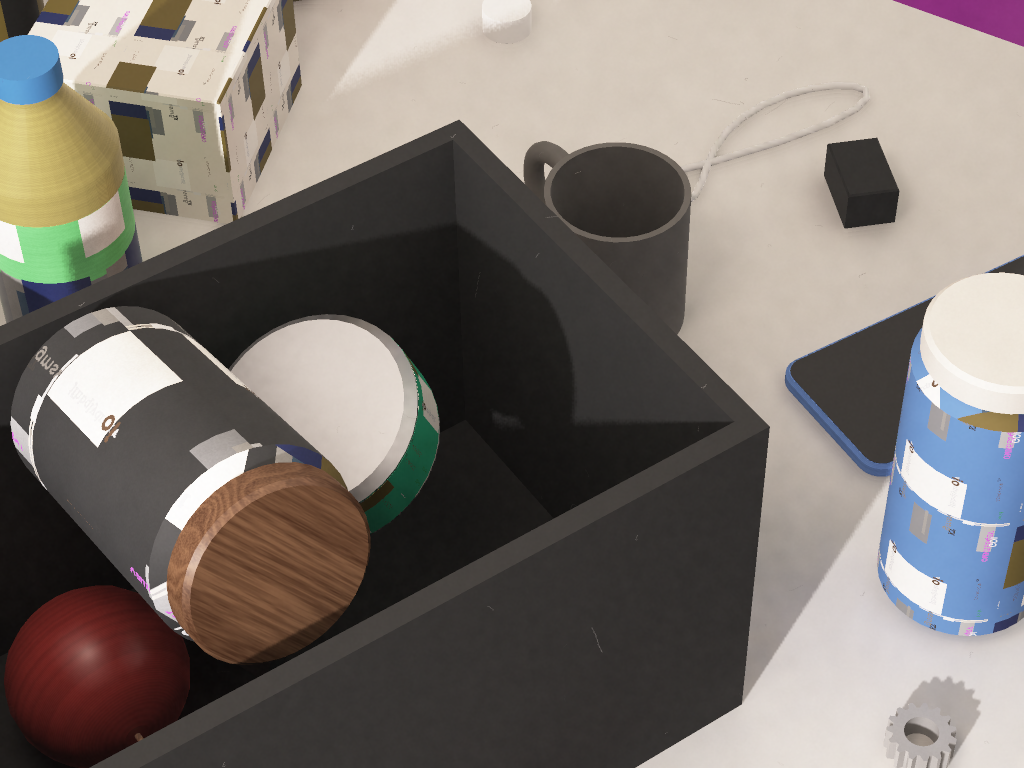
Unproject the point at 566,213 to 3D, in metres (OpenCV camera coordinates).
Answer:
(0.025, -0.079, 1.065)

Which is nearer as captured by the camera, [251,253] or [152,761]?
[152,761]

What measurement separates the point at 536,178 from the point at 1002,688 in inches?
12.89

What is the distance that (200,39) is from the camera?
1102 millimetres

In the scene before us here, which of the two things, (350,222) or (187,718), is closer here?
(187,718)

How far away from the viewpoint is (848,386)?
1.039 meters

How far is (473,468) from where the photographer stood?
1.016m

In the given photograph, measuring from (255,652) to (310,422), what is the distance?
11.9cm

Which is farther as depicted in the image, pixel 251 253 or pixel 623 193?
pixel 623 193

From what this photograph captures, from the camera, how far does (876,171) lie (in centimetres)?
111.5

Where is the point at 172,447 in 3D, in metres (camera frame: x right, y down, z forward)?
(-0.113, 0.021, 0.765)

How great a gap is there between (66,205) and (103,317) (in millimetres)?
162

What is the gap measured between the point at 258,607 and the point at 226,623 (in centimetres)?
1.2

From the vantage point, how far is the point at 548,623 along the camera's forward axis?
804mm

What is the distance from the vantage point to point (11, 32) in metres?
1.153

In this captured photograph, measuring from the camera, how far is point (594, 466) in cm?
93.3

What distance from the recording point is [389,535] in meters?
0.991
